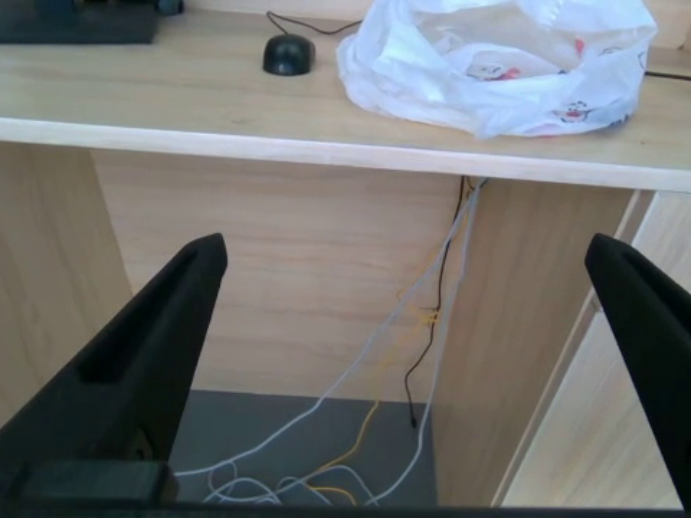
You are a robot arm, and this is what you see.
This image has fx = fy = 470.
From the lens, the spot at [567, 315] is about 0.49 m away.
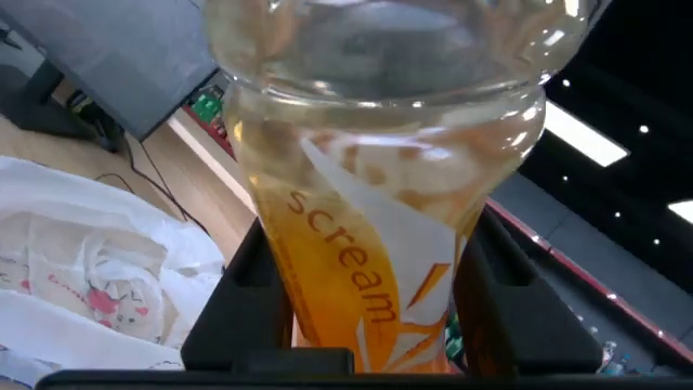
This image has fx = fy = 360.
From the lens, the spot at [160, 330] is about 0.43 m away.
